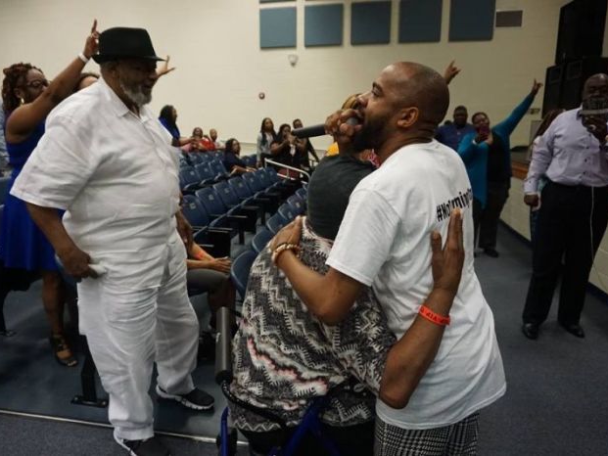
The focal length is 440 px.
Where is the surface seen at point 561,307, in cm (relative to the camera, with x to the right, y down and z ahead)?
(175, 54, 303)

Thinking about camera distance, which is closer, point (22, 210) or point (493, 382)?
point (493, 382)

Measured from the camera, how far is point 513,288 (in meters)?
3.86

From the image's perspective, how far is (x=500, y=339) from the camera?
2.94m

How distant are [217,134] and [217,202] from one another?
21.8 ft

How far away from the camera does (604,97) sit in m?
2.45

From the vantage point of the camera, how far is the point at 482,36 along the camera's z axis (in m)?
8.98

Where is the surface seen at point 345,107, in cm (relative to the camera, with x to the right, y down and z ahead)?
(9, -27, 96)

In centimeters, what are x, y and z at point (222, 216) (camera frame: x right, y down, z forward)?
(-70, -10, 374)

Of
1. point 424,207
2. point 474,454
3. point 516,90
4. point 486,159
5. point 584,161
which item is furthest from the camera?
point 516,90

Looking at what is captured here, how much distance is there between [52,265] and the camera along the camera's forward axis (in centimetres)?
229

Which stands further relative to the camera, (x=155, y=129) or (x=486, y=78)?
(x=486, y=78)

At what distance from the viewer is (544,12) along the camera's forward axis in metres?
8.77

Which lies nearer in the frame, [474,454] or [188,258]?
[474,454]

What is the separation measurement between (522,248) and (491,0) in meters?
6.04

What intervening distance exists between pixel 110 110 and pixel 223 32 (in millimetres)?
9478

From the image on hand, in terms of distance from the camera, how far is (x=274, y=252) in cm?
91

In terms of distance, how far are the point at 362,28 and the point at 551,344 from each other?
812 centimetres

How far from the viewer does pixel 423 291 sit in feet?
2.77

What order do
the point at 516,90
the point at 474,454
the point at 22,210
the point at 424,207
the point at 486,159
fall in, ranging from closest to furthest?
the point at 424,207 → the point at 474,454 → the point at 22,210 → the point at 486,159 → the point at 516,90

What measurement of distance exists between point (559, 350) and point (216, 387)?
2.11 meters

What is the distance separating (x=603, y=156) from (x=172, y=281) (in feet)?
8.21

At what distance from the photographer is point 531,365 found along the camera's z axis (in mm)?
2597
